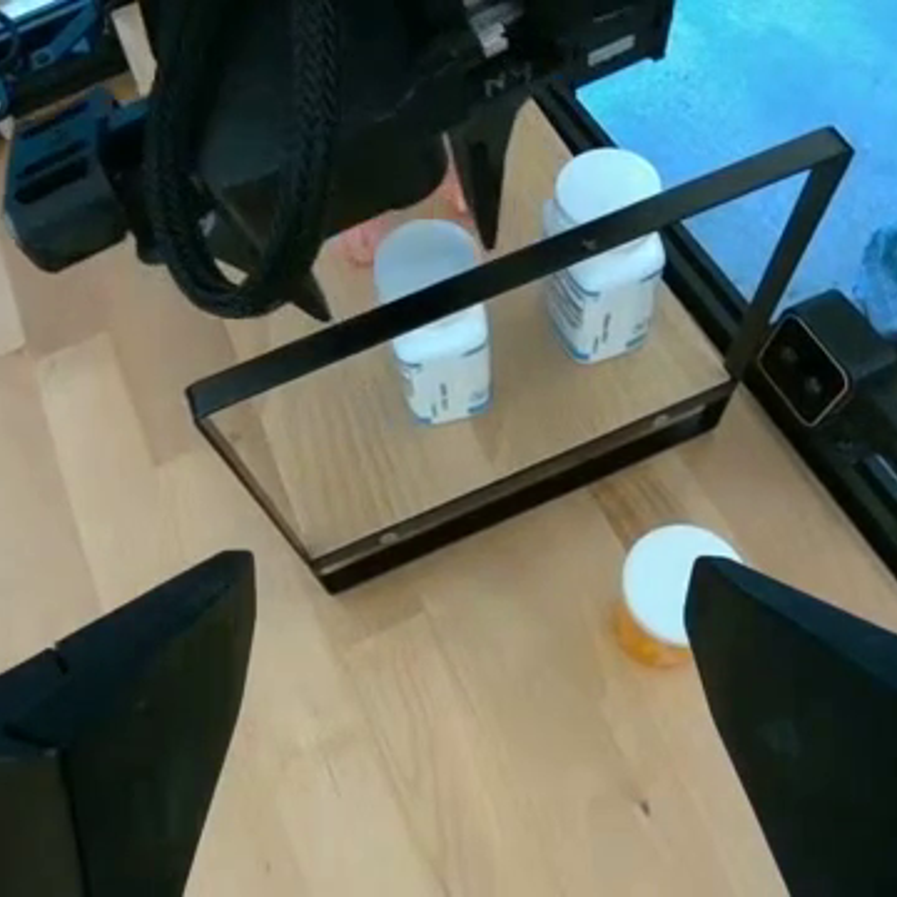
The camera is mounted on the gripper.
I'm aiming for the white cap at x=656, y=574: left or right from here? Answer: Right
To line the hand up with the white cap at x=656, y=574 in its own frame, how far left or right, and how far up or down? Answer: Right by 8.4 centimetres, down by 8.8 centimetres
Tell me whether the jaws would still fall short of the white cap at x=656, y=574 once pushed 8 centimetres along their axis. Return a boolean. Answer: True
